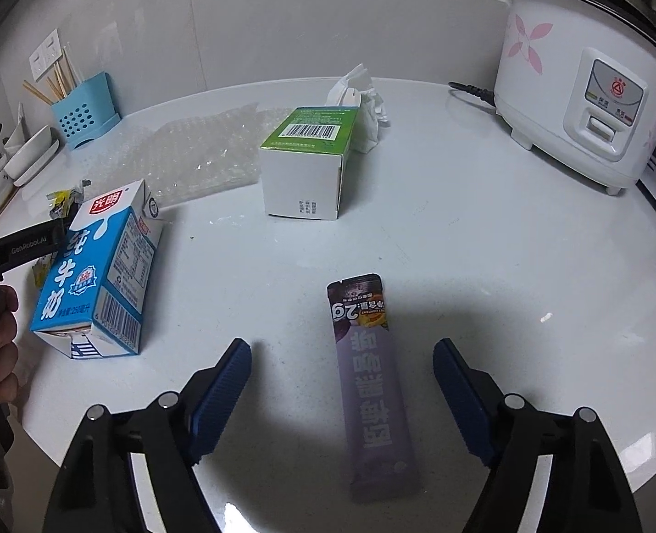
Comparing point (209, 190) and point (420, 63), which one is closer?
point (209, 190)

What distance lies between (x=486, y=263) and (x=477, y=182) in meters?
0.088

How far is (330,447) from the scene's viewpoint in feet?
0.321

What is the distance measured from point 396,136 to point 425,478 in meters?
0.267

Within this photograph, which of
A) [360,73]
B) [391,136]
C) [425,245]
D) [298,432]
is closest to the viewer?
[298,432]

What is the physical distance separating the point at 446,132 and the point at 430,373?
9.83 inches

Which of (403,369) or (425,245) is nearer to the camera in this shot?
(403,369)

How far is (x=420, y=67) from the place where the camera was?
356 millimetres

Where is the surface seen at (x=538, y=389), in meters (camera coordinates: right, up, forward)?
(0.102, -0.061, 0.100)

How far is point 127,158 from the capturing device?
26.6cm

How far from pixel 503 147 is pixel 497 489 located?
1.007ft

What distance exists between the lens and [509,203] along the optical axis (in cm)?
18.3

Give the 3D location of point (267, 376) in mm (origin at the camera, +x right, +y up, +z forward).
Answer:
(-28, -49, 118)

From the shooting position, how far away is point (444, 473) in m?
0.085

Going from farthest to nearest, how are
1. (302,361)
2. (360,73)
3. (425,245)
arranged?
(360,73), (425,245), (302,361)

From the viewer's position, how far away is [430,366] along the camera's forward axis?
0.116 meters

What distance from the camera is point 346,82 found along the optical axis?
203 mm

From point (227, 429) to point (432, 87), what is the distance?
0.487 m

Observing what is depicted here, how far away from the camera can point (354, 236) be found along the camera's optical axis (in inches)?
6.56

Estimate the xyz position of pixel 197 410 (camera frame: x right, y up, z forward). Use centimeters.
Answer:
(-3.8, -4.1, 6.7)

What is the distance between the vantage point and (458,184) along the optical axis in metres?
0.197

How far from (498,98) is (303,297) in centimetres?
32.3

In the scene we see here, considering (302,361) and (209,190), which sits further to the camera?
(209,190)
